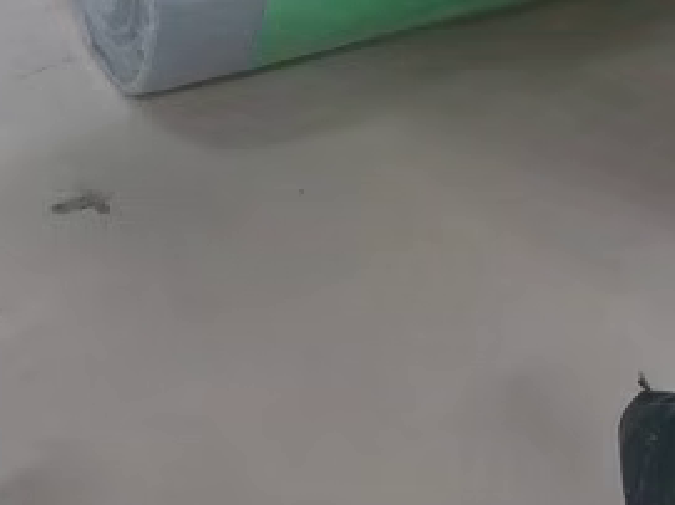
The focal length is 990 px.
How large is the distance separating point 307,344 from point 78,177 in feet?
0.15

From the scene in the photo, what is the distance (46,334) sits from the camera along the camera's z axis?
0.13 metres

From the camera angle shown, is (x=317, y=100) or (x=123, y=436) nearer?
(x=123, y=436)

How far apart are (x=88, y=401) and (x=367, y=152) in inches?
2.62

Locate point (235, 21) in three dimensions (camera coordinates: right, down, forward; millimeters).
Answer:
(-15, -34, 149)

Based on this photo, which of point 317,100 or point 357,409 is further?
point 317,100

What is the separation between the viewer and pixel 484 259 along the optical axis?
0.15m

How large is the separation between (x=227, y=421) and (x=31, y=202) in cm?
5.0

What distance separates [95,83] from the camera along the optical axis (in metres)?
0.17

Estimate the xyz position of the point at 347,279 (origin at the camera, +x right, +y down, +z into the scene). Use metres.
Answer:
(0.001, 0.004, 0.144)

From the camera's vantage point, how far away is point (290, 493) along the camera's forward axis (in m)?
0.12

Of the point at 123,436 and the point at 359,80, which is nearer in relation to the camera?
the point at 123,436

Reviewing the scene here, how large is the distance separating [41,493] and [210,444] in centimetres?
2.2

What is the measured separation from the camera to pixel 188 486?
0.380 feet

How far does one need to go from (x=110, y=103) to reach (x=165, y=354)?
2.16 inches

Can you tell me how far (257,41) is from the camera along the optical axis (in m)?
0.16

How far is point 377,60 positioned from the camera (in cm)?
18.2

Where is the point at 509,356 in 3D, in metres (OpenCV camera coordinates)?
(0.023, 0.014, 0.137)

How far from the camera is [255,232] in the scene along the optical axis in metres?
0.15

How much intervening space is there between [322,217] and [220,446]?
0.150 ft

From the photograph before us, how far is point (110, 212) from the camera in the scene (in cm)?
14.8
